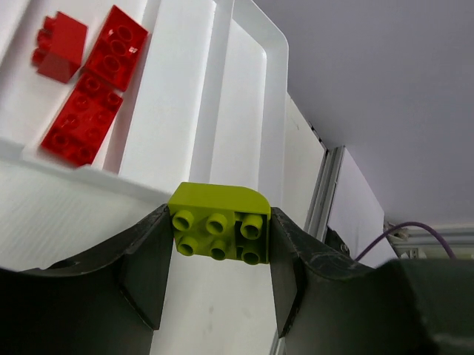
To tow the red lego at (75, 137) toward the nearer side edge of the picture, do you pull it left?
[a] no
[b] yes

[b] yes

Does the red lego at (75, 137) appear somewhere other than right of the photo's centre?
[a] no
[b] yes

[b] yes

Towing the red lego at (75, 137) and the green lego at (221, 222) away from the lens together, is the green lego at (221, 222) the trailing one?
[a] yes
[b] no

[a] yes

